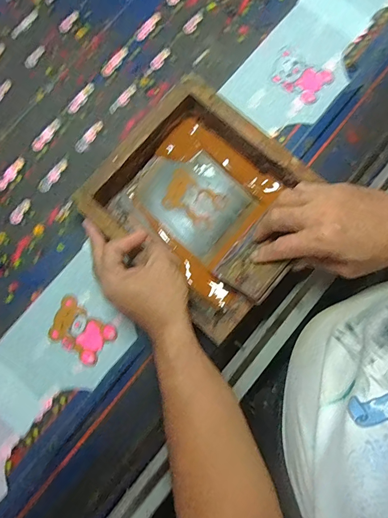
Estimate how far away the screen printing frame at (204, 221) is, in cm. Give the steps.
Endpoints: (129, 134), (284, 277)
Physical size ≈ 27.9 cm
Apparent size = √((284 − 129)² + (277 − 134)²) = 211 px
Focal length ≈ 350 px
Distance from the camera = focal length × physical size / apparent size = 350 × 27.9 / 211 = 46.3 cm
